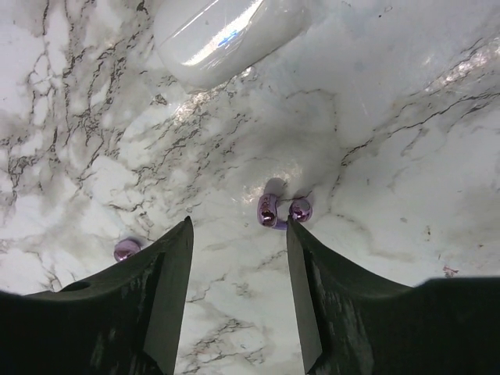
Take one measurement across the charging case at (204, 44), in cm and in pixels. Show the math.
Actual size ≈ 5.3 cm
Endpoints: (155, 44), (283, 44)
Apparent size = 283 − 155 = 128 px
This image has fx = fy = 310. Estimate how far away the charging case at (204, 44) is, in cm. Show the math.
Depth = focal length × actual size / apparent size = 310 × 5.3 / 128 = 12.8 cm
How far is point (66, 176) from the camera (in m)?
0.211
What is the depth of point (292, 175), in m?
0.164
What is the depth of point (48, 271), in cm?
28.2
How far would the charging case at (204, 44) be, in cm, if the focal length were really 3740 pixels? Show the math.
Depth = focal length × actual size / apparent size = 3740 × 5.3 / 128 = 154.9 cm
